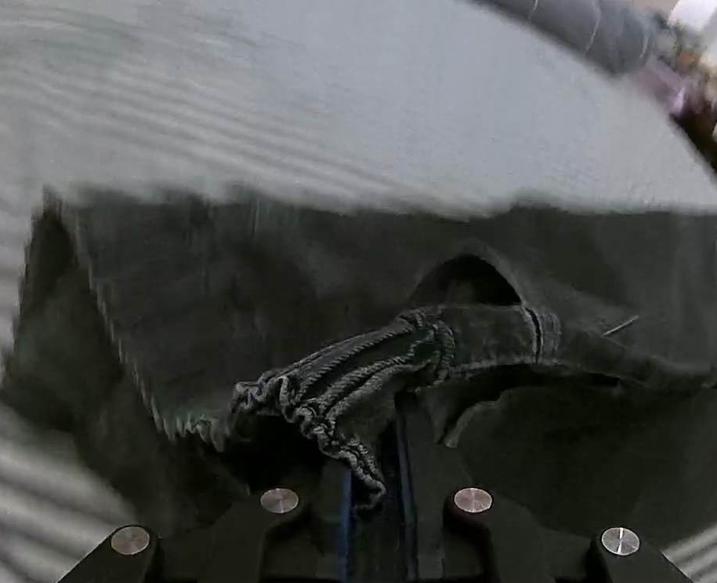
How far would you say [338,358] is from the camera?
11.2 centimetres

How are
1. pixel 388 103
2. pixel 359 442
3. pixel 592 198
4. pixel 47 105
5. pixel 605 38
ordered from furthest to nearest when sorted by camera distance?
pixel 605 38, pixel 592 198, pixel 388 103, pixel 47 105, pixel 359 442

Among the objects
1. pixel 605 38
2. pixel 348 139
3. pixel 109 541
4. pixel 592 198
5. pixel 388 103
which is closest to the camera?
pixel 109 541

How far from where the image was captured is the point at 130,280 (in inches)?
7.13

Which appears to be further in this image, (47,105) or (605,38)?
(605,38)

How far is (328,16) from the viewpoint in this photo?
0.481 meters

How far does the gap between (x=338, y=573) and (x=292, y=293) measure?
0.520 ft

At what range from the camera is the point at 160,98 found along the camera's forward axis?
0.280 m

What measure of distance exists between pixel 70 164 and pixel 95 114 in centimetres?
4.9

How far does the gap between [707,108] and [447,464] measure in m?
2.485

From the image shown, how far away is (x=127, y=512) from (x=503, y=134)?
0.454 meters

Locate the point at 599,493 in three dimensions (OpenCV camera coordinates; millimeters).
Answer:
(124, 106, 213)

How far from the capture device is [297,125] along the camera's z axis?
1.046ft

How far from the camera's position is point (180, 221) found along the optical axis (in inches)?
8.33

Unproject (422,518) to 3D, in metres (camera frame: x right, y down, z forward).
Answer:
(0.011, 0.039, 0.075)

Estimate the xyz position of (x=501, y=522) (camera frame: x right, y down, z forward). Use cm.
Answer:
(2.3, 3.8, 7.0)

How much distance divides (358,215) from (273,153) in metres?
0.071

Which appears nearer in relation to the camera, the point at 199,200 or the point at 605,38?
the point at 199,200

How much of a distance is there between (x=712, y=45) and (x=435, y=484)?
332.7cm

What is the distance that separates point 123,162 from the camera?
0.235 meters

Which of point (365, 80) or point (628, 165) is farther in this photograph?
point (628, 165)

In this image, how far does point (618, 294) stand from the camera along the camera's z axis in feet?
1.093

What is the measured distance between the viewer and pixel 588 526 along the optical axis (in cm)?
19.8
